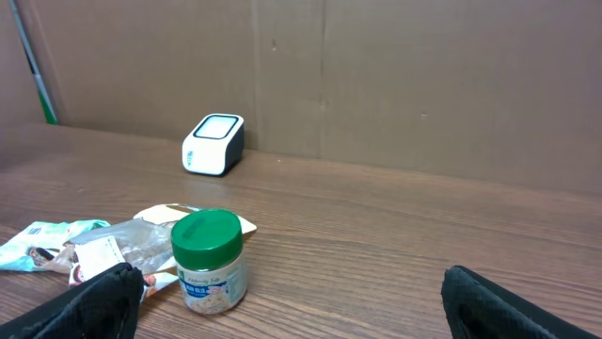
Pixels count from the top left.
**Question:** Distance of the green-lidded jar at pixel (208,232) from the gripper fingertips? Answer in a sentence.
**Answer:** Measured at the fingertips, my distance to the green-lidded jar at pixel (208,232) is 212 millimetres.

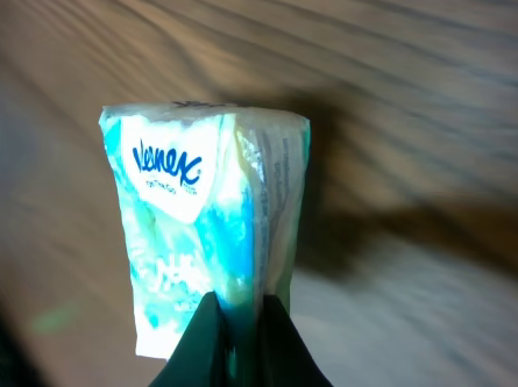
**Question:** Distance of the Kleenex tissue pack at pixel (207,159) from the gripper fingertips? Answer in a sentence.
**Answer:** Measured at the fingertips, my distance to the Kleenex tissue pack at pixel (207,159) is 42 millimetres.

